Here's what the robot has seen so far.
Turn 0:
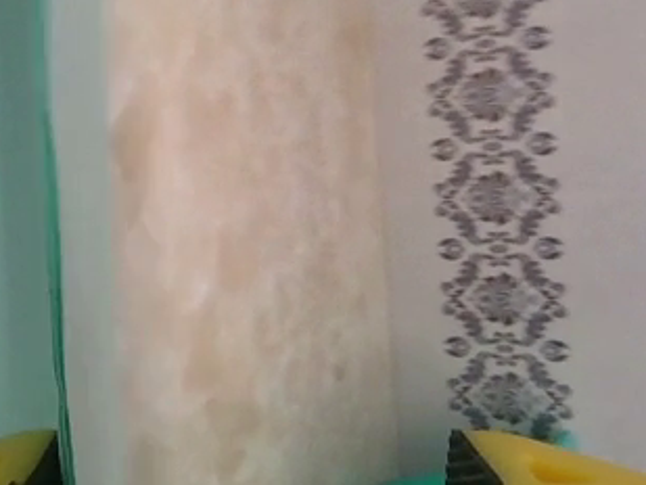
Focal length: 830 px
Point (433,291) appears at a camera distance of 51 cm.
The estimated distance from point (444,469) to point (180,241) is 28 cm.
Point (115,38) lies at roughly 27 cm from the camera.
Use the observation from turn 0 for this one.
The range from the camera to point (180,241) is 31 cm.
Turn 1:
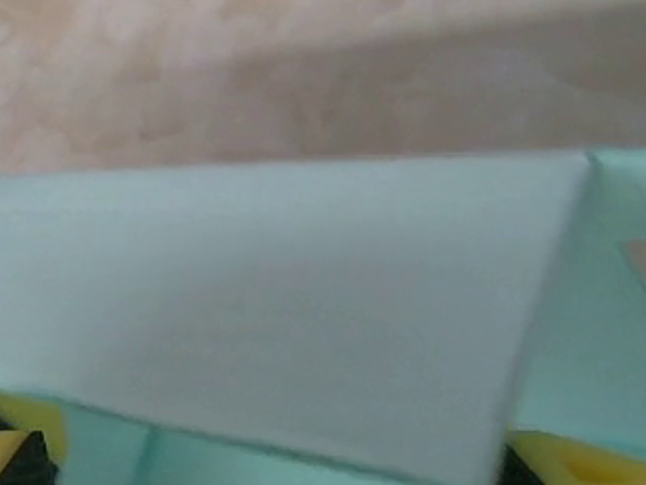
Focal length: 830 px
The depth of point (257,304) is 9 cm.
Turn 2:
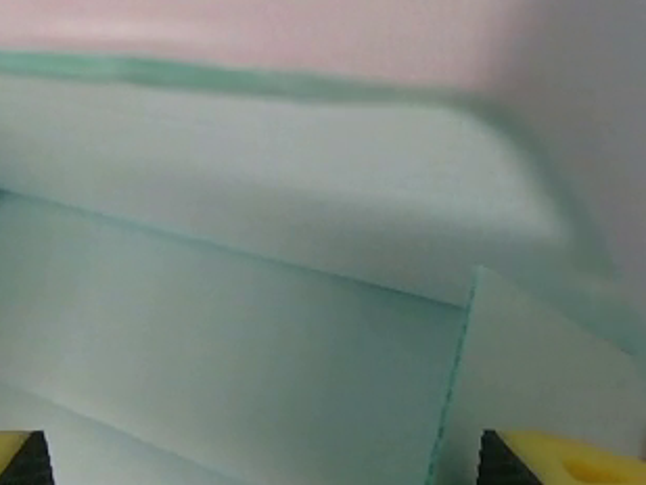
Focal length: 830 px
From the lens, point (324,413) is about 15 cm away.
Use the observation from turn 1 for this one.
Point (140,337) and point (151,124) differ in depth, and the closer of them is point (140,337).
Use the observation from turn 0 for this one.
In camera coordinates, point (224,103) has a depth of 34 cm.
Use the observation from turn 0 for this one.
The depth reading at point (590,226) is 47 cm.
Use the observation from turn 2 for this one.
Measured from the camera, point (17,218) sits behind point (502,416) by 7 cm.
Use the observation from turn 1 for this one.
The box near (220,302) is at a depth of 10 cm.
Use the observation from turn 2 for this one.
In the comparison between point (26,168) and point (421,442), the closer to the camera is point (421,442).
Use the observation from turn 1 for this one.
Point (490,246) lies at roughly 8 cm from the camera.
